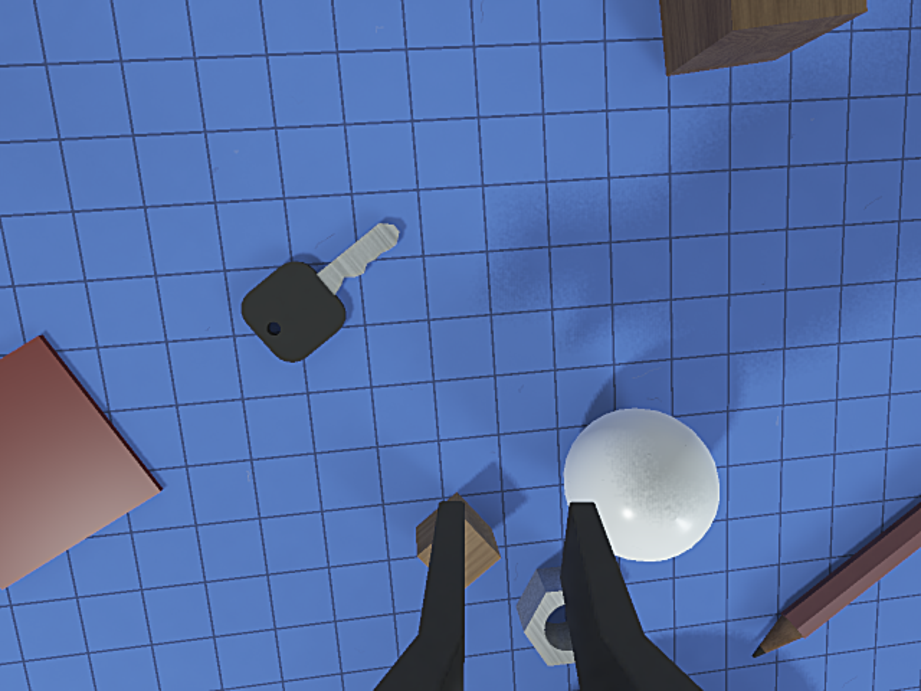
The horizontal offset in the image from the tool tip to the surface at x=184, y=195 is 8.9 cm left.
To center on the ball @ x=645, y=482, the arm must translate right.
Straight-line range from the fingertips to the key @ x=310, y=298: 9.2 cm.
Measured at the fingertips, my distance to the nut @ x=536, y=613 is 7.9 cm.
